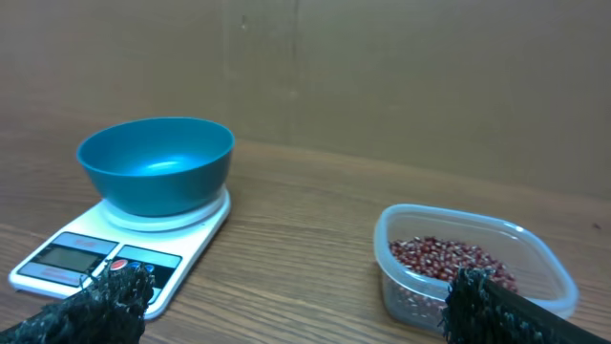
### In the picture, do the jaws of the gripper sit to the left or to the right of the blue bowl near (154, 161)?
right

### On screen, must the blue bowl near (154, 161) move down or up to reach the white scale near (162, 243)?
down

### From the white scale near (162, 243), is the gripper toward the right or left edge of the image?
right

